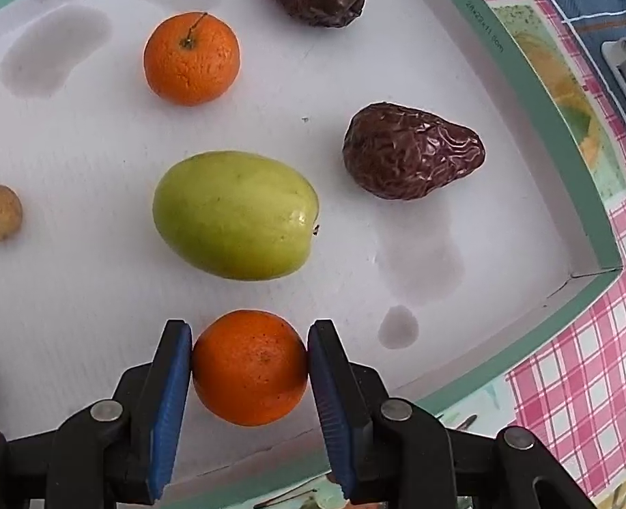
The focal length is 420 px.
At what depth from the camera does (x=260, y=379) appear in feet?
0.368

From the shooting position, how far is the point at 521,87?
0.147 m

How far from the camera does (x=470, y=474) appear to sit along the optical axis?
0.072m

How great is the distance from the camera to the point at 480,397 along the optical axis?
0.150 metres

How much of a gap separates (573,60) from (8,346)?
305 mm

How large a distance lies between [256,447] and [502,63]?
0.177m

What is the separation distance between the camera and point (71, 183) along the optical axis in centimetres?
14.0

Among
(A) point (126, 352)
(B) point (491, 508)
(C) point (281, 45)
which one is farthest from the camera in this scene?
(C) point (281, 45)

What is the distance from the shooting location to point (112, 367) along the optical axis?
0.438 feet

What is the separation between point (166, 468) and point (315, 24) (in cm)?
16.2

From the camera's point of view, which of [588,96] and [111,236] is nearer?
[111,236]

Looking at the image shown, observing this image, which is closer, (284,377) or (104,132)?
(284,377)

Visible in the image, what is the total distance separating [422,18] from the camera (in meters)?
0.167

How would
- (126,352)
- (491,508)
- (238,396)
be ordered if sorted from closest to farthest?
1. (491,508)
2. (238,396)
3. (126,352)

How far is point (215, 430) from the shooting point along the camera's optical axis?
0.136 metres

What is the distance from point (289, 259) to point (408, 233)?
5.5 centimetres

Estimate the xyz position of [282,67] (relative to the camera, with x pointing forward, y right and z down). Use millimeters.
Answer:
(156, -10, -74)

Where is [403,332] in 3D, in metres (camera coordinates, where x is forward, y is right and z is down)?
(0.148, 0.033, 0.028)

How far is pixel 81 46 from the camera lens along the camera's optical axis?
148 millimetres

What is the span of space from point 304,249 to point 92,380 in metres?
0.091

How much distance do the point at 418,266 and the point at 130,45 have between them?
0.487ft

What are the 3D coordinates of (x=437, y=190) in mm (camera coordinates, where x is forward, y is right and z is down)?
(156, 48, -24)

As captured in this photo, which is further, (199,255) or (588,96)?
(588,96)
